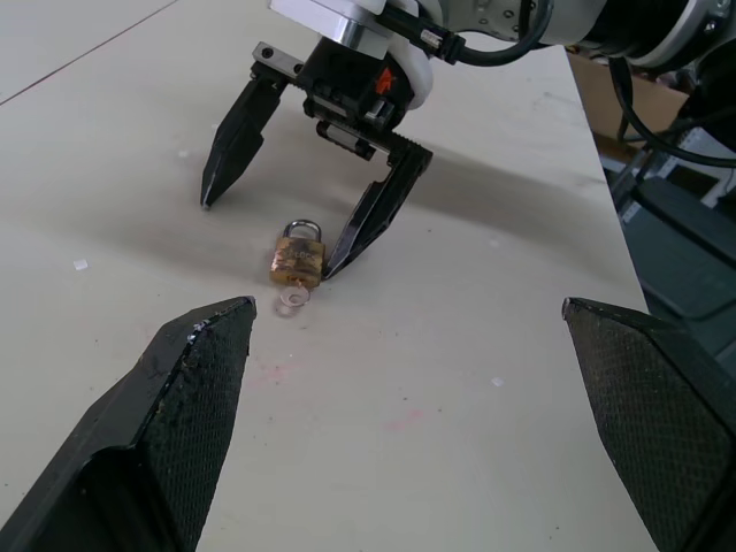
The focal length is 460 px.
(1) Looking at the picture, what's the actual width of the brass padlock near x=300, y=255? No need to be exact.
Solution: The breadth of the brass padlock near x=300, y=255 is about 2 cm.
